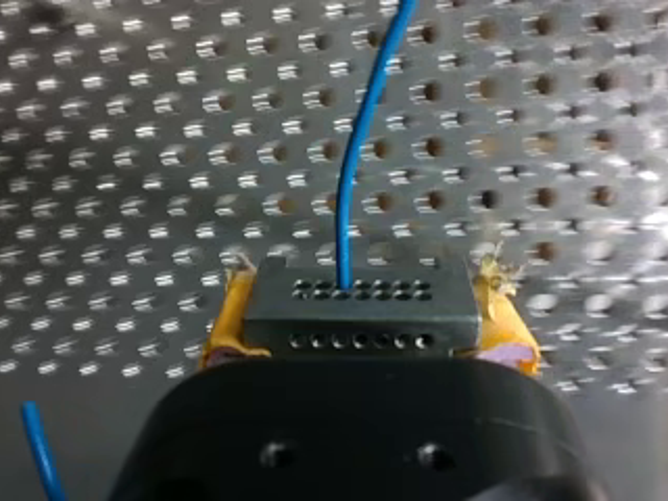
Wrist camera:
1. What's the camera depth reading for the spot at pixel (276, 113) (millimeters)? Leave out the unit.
240
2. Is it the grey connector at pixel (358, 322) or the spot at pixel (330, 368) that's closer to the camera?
spot at pixel (330, 368)
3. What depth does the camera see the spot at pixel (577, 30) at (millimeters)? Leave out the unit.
214
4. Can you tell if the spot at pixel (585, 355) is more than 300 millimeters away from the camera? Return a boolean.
False
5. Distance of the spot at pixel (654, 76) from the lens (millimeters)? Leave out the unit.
212
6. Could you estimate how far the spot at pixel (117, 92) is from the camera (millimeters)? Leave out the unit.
252
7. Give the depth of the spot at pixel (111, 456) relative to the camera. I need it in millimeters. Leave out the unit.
281
